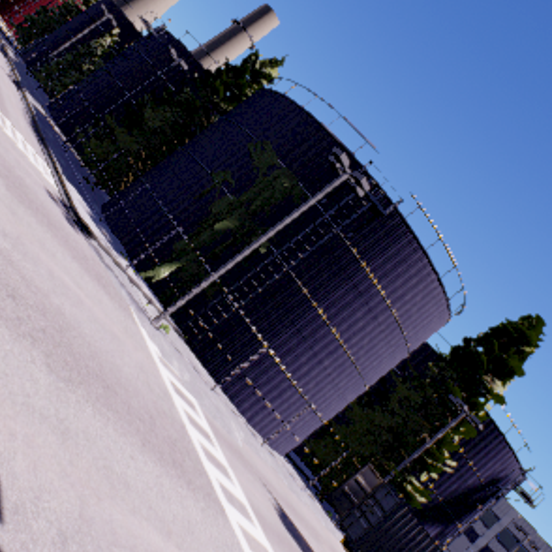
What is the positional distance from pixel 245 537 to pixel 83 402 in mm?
6779

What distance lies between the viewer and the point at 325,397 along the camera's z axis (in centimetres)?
3308

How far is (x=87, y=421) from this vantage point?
10.8 meters

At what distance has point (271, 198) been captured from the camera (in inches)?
1177

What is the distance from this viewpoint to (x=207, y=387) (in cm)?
2621

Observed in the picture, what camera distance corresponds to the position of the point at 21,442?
807 centimetres

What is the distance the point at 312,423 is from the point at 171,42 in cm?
3207

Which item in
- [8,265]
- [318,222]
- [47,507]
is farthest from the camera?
[318,222]

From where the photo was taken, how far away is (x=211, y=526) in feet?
45.4

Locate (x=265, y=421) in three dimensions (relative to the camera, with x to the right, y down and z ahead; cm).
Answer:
(-66, 697, 3164)

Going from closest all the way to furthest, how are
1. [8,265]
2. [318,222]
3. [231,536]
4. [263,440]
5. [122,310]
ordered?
1. [8,265]
2. [231,536]
3. [122,310]
4. [318,222]
5. [263,440]

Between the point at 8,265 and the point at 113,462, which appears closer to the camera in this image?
the point at 113,462

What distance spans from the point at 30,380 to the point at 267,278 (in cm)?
2035

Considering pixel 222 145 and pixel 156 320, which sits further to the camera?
pixel 222 145

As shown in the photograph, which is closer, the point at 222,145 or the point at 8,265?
the point at 8,265

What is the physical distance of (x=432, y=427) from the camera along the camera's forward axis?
38783mm

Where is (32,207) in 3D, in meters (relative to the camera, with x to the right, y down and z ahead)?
(-7.59, -2.19, 18.04)

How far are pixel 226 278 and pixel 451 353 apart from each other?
18.0 m

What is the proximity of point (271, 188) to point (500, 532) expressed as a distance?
229 ft

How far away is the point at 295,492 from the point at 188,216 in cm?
1421

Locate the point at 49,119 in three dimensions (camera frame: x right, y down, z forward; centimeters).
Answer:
(-1758, -1222, 4399)

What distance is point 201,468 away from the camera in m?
16.5

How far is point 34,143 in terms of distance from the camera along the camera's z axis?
27962mm
